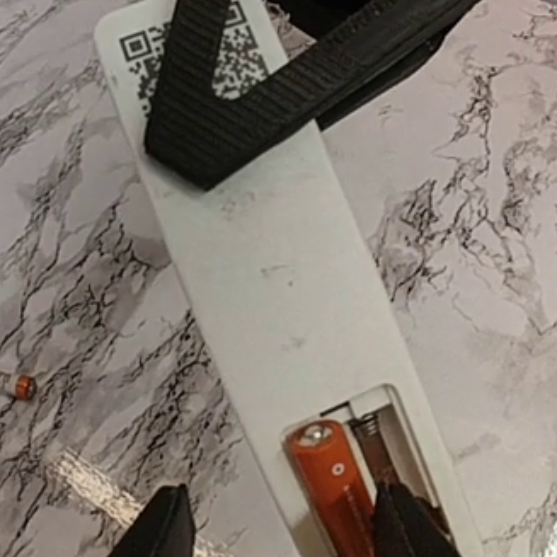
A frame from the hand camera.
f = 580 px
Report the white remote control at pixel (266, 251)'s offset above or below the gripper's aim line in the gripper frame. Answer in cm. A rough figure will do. Go 4 cm up.
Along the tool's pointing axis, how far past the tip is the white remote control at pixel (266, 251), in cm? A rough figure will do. The white remote control at pixel (266, 251): 3 cm.
